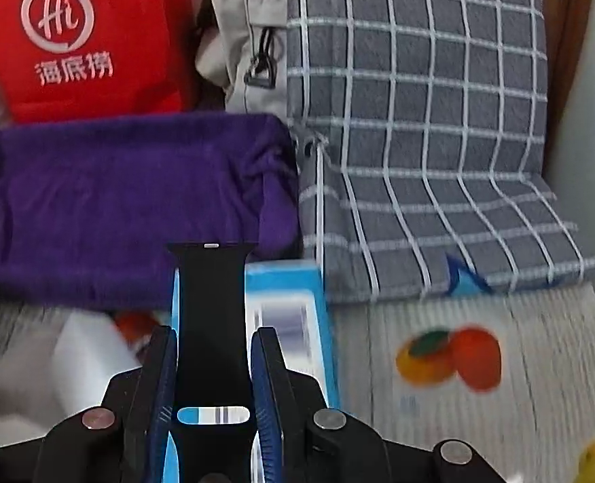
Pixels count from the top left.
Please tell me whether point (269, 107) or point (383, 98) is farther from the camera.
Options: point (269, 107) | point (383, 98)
point (269, 107)
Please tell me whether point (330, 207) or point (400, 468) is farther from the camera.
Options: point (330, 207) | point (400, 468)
point (330, 207)
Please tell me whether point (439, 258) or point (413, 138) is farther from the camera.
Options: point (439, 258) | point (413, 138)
point (413, 138)
